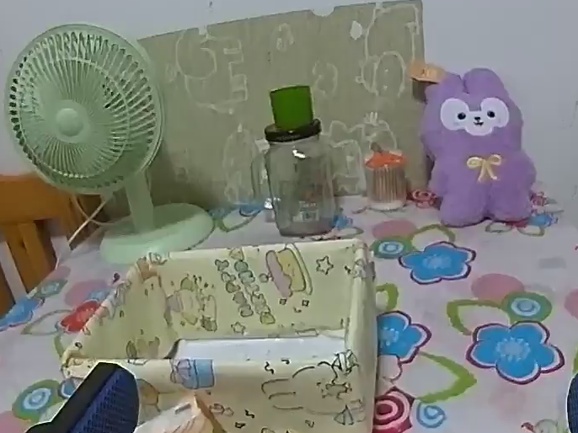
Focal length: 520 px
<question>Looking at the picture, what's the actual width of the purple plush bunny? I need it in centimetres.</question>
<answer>About 12.1 cm, judging by the image.</answer>
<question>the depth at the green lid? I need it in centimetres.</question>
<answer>Looks like 62.5 cm.</answer>
